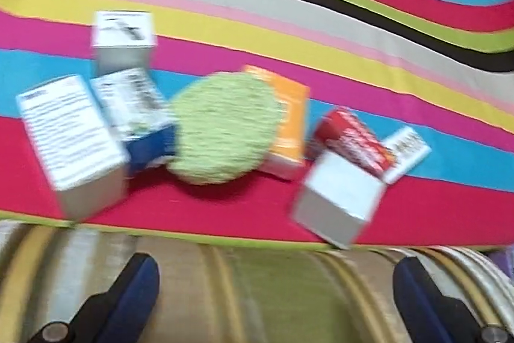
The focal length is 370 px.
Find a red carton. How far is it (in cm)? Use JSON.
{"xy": [339, 132], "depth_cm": 23.9}
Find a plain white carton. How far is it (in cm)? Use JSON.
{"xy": [339, 195], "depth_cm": 21.2}
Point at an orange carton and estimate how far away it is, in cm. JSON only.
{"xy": [283, 162], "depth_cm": 23.2}
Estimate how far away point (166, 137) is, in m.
0.186
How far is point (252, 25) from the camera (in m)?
0.343
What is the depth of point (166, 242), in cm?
17.1
